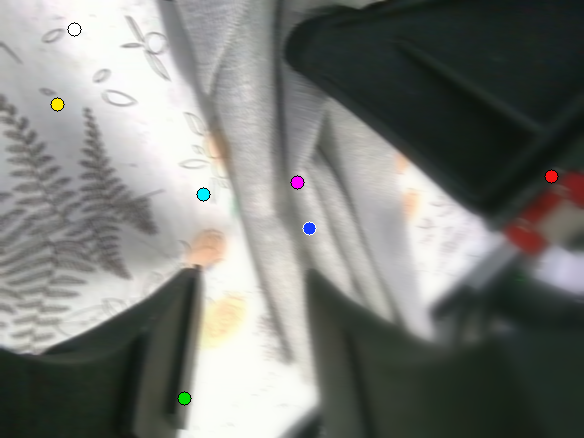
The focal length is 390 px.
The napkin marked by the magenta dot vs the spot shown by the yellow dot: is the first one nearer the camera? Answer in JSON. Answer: {"value": false}
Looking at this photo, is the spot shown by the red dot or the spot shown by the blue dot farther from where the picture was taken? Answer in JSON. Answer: {"value": "spot shown by the blue dot"}
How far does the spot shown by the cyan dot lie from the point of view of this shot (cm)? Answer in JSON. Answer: {"value_cm": 15.0}
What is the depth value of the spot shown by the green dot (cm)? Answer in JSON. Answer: {"value_cm": 10.3}
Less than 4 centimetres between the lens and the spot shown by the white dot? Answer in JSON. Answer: {"value": false}
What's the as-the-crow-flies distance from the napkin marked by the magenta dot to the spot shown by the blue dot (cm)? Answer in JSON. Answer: {"value_cm": 2.6}
